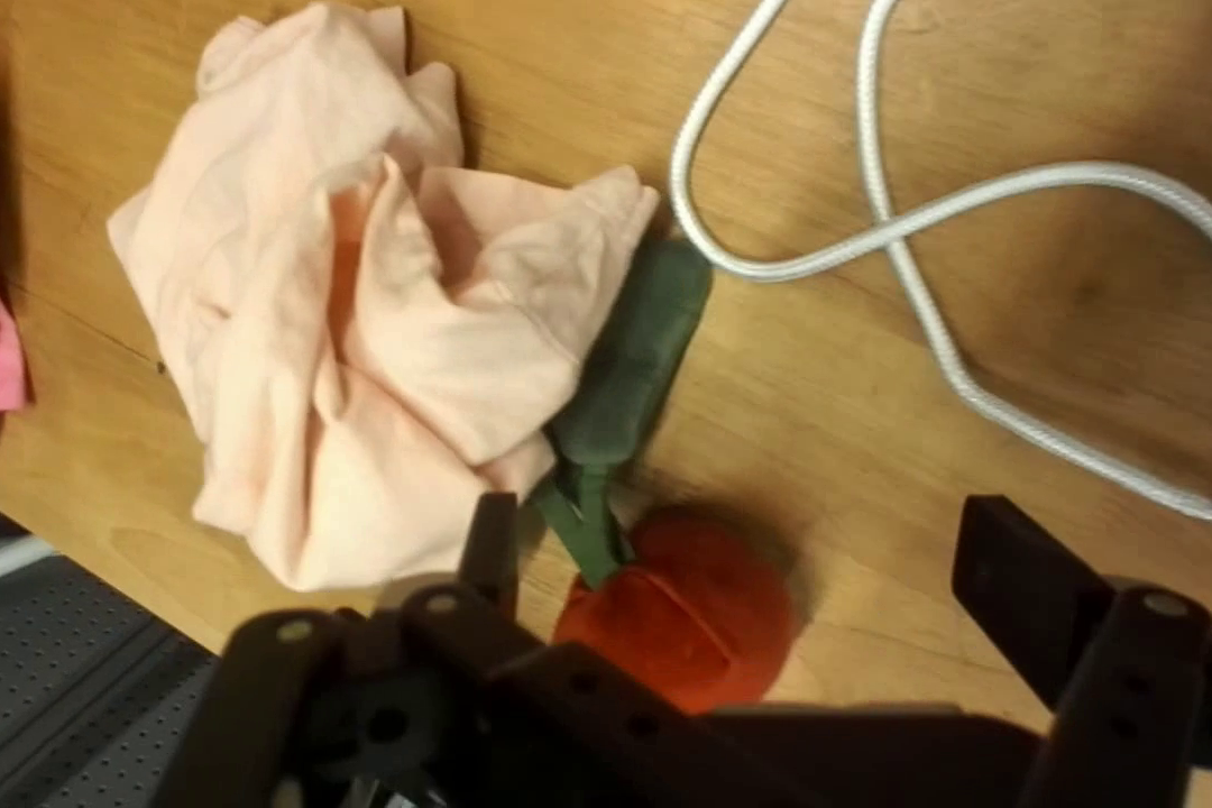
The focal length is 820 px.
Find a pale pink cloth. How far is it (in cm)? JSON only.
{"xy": [374, 284], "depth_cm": 23.6}
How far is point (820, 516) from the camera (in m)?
0.284
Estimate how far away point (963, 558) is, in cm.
16.0
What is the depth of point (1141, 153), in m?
0.218
